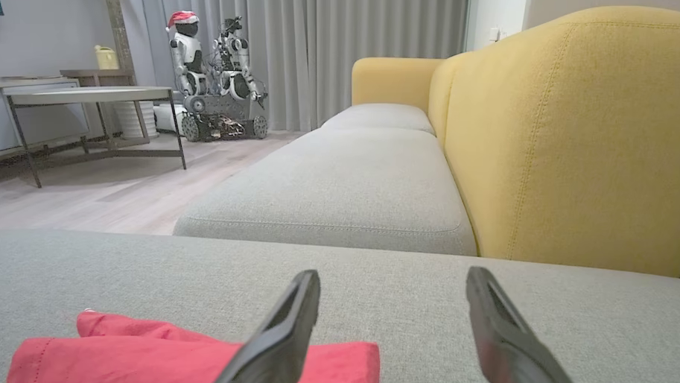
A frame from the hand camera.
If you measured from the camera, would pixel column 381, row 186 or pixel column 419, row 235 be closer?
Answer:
That would be pixel column 419, row 235.
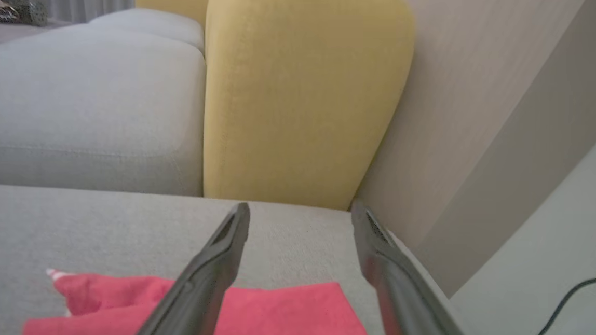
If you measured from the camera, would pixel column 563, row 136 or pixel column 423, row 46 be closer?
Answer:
That would be pixel column 563, row 136.
